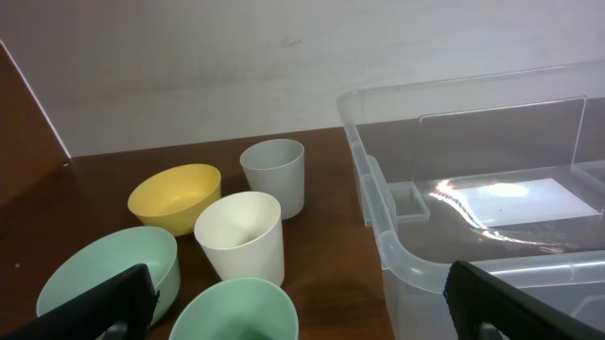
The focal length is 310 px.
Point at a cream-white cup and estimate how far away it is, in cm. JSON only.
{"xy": [238, 225], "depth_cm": 30.9}
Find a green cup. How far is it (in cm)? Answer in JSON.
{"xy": [242, 311], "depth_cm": 21.5}
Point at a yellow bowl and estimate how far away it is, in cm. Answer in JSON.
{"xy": [168, 199], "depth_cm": 44.4}
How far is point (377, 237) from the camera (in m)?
0.123
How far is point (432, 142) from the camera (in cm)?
37.0
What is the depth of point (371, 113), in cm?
34.7
